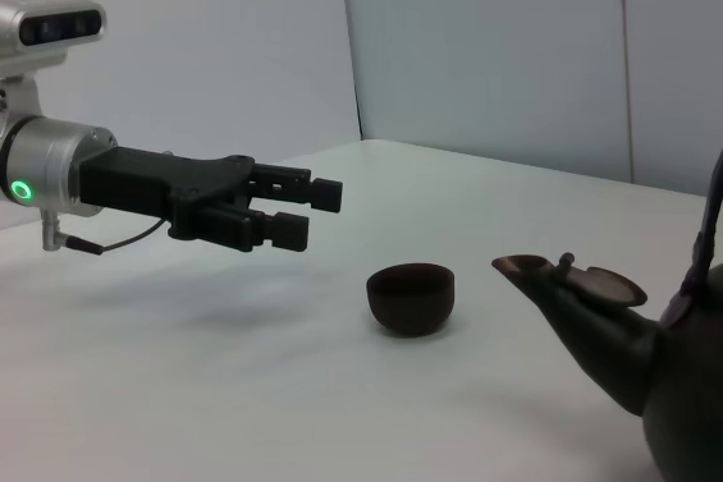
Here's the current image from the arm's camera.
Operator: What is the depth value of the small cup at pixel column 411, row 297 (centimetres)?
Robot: 43.1 centimeters
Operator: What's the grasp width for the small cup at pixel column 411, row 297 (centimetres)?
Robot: 4.8 centimeters
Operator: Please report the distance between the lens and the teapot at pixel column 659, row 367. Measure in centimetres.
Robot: 25.1 centimeters
